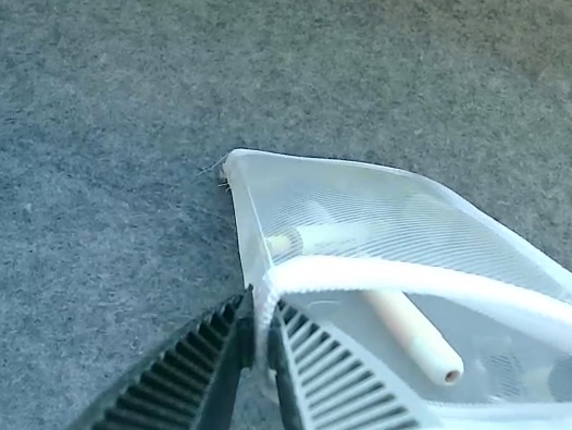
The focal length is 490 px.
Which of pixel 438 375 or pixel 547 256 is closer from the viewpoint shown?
pixel 438 375

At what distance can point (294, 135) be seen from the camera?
12.75 inches

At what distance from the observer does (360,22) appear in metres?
0.360

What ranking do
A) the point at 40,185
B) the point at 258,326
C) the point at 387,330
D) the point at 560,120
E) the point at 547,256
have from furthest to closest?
the point at 560,120, the point at 547,256, the point at 40,185, the point at 387,330, the point at 258,326

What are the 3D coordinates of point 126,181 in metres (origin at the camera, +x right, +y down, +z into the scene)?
(-0.097, -0.021, 0.298)

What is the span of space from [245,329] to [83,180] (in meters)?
0.210

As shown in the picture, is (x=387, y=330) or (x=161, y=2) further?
(x=161, y=2)

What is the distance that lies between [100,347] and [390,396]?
0.713 feet

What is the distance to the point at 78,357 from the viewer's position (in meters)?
0.262

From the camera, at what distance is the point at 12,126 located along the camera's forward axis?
30.0 centimetres

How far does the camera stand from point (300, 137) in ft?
1.062

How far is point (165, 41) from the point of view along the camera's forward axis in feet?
1.095

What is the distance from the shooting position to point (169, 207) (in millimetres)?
297

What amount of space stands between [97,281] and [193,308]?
0.186ft

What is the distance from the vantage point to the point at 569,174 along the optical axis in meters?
0.343

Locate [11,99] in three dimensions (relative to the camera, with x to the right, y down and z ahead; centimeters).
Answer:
(-17.1, -7.2, 30.5)

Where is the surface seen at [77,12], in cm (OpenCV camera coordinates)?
(-14.0, -13.5, 33.2)

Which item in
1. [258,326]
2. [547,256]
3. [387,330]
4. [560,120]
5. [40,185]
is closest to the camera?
[258,326]

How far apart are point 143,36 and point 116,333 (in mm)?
196

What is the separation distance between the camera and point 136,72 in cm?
32.3

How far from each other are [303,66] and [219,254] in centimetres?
14.4

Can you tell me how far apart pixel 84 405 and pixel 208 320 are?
0.574ft

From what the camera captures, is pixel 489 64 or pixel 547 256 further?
pixel 489 64
